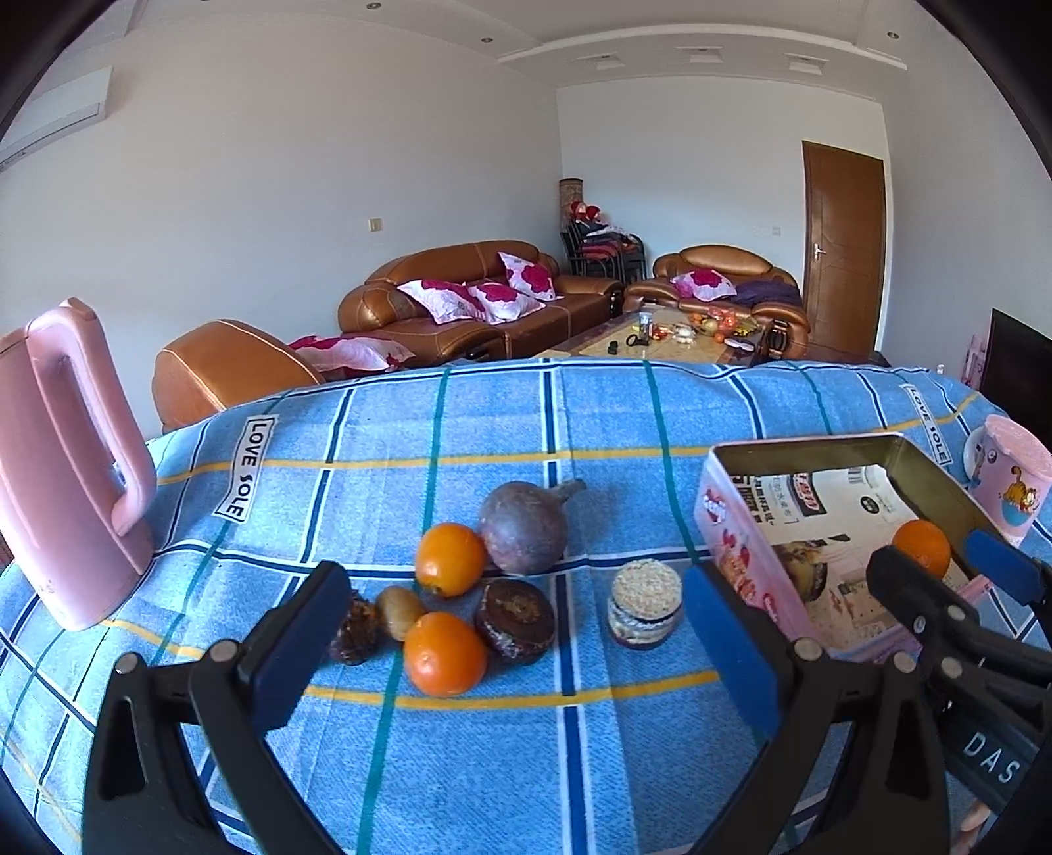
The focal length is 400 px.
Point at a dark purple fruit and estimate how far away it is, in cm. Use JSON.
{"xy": [524, 529], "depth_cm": 18.8}
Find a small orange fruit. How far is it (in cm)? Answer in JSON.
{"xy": [444, 651], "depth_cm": 14.1}
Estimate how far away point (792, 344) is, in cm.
238.8
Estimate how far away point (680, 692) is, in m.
0.14
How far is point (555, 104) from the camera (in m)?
3.20
